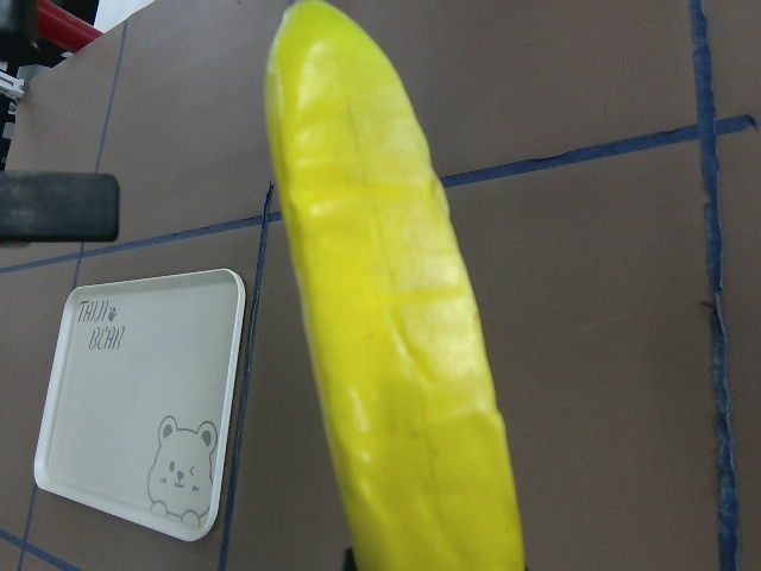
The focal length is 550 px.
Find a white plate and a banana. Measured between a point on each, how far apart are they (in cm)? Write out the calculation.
White plate: pixel (136, 416), depth ~ 63.4 cm
Banana: pixel (392, 321), depth ~ 13.1 cm
Difference in the image plane ~ 32.1 cm
Depth difference = 63.4 - 13.1 = 50.3 cm
Total distance = sqrt(difference in the image plane**2 + depth difference**2) = sqrt(32.1**2 + 50.3**2) = 59.7 cm
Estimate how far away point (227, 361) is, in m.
0.56
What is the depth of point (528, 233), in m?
0.40
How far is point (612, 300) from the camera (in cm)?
35.1
